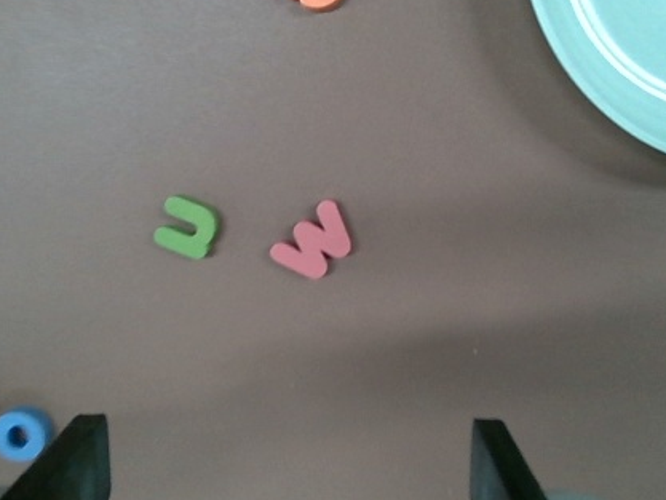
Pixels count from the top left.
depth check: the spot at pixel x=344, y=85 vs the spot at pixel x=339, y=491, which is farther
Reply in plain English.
The spot at pixel x=339, y=491 is further away.
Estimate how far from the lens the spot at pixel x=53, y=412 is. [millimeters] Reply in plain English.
About 300 mm from the camera.
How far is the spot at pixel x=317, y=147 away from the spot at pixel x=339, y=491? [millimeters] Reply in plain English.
164 mm
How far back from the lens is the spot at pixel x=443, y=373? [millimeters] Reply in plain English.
I'd estimate 288 mm.
